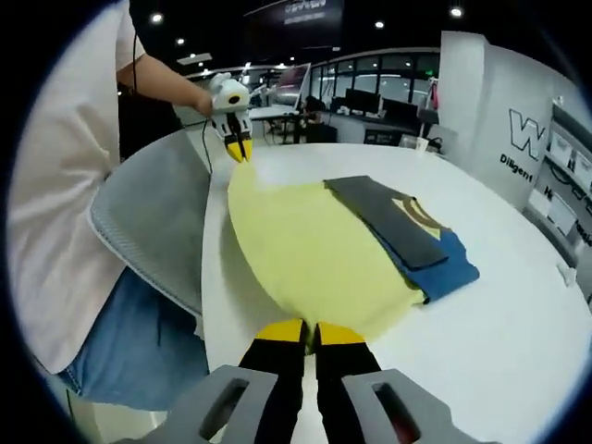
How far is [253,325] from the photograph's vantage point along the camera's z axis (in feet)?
0.61

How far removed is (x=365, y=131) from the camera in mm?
2060

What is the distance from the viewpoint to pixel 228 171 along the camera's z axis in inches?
19.98

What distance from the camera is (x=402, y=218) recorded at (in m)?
0.35

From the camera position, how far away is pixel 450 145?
1643mm

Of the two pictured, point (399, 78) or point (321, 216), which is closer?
point (321, 216)

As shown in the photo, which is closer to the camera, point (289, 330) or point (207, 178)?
point (289, 330)

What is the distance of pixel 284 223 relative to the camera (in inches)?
12.81

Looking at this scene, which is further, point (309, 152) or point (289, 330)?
point (309, 152)

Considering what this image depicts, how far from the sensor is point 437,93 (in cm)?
169.1

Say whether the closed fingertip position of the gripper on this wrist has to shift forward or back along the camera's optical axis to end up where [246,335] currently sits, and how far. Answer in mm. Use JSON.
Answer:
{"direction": "forward", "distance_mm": 48}

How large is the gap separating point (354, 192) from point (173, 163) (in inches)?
15.63

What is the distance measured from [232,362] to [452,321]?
26.6 cm

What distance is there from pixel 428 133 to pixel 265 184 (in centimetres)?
261.1

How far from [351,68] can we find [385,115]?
2152 millimetres

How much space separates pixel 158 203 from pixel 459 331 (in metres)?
0.45

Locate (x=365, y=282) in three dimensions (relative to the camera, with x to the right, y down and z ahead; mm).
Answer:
(76, 65, 237)

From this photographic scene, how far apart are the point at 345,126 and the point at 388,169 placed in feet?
6.95

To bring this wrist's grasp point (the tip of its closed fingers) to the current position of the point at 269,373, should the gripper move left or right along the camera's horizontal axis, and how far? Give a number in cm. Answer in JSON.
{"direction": "left", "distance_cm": 2.4}

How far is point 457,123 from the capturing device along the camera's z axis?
163.0 cm

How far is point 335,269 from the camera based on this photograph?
253 mm

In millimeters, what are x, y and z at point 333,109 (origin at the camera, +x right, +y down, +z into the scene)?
(410, -1870, 2561)

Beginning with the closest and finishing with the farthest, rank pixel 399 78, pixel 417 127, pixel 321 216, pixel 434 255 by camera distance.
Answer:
pixel 434 255 < pixel 321 216 < pixel 417 127 < pixel 399 78

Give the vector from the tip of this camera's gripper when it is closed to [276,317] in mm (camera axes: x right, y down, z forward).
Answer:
(-44, 38, 69)

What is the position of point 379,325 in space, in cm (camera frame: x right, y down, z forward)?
(8.0, 10.3, 18.8)

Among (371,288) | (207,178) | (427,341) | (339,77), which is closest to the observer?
(427,341)

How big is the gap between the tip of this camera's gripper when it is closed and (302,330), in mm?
38
